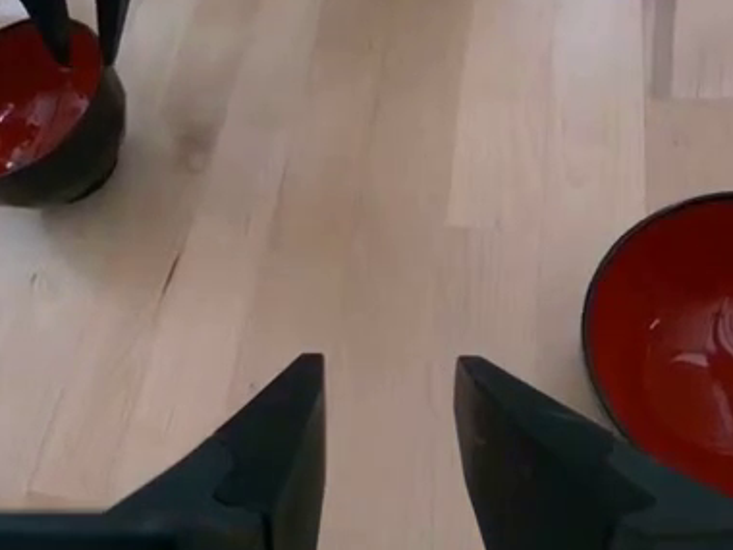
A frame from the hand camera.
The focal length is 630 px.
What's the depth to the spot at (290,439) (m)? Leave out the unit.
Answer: 0.08
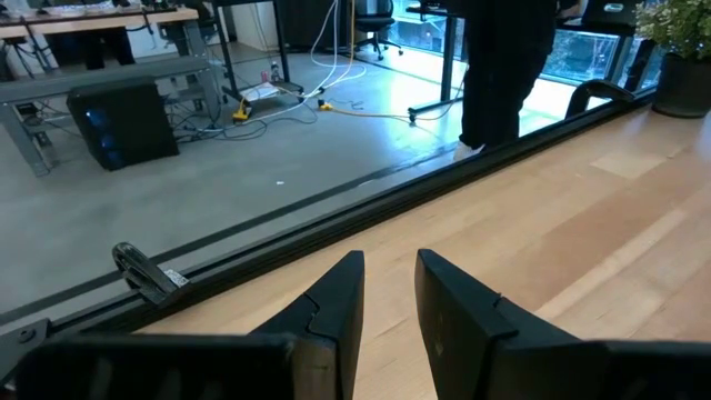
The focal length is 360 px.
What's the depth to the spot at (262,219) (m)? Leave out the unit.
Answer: 1.69
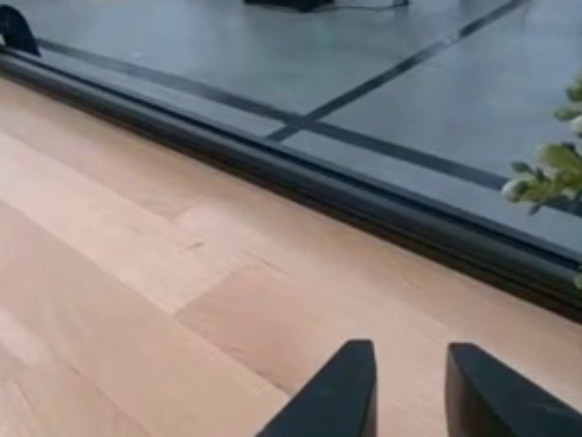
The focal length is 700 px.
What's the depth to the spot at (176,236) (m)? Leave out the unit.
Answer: 0.37
